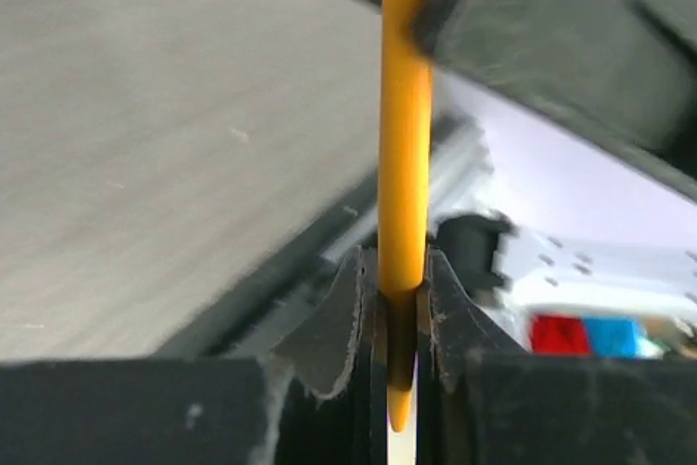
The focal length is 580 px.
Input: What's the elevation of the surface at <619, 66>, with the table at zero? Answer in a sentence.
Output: It's 329mm up.
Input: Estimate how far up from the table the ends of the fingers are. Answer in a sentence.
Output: The tips are 268mm up.
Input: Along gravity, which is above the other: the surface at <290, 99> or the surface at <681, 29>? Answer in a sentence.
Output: It's the surface at <681, 29>.
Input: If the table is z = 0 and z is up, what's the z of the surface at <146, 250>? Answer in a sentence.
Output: It's 0mm up.
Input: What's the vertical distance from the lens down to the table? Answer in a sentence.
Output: The camera is at 349mm.
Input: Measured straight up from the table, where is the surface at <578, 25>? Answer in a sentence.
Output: It's 326mm up.
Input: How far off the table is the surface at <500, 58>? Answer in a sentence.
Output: Its height is 317mm.
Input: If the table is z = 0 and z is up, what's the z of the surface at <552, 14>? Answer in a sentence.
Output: Its height is 324mm.
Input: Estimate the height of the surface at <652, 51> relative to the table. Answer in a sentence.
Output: It's 334mm up.
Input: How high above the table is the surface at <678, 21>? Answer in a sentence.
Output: Its height is 338mm.
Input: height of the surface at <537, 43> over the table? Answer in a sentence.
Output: Its height is 321mm.
